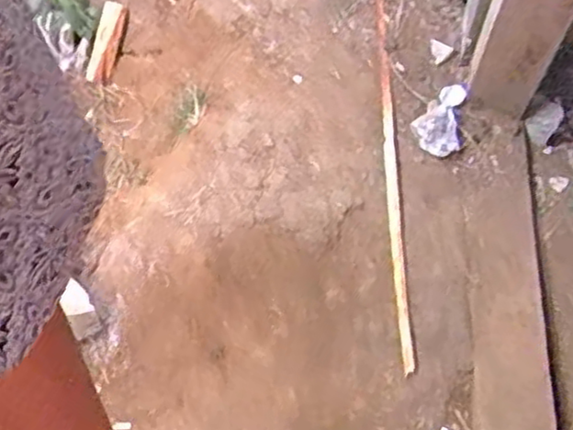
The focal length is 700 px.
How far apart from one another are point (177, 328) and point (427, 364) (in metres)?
0.438

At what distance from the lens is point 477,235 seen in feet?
4.114

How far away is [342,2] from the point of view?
4.703 feet

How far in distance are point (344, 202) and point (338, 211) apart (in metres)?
0.024

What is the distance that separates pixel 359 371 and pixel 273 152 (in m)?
0.403

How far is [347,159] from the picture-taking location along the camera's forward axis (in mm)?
1288

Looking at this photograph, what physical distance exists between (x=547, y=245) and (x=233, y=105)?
0.700 meters

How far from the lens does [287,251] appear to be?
1160 millimetres

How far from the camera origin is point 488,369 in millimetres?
1206

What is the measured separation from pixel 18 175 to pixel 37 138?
0.017 metres

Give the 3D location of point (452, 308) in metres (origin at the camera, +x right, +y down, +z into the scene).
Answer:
(0.288, 0.162, 1.239)

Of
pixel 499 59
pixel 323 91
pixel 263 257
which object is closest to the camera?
pixel 263 257

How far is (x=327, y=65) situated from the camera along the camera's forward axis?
52.71 inches

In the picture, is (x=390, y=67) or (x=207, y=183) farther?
(x=390, y=67)

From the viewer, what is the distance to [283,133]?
48.75 inches

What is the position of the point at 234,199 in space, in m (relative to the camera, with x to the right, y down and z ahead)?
(-0.088, -0.026, 1.191)

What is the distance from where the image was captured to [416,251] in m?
1.267

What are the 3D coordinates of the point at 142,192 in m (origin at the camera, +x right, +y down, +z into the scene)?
(-0.259, -0.041, 1.255)

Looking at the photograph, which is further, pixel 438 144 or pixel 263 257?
pixel 438 144

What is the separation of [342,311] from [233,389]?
0.733ft

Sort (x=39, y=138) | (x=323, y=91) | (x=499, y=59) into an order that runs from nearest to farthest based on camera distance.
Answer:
(x=39, y=138)
(x=323, y=91)
(x=499, y=59)

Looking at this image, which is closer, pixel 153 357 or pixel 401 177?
pixel 153 357

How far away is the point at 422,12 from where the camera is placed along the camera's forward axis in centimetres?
147.3
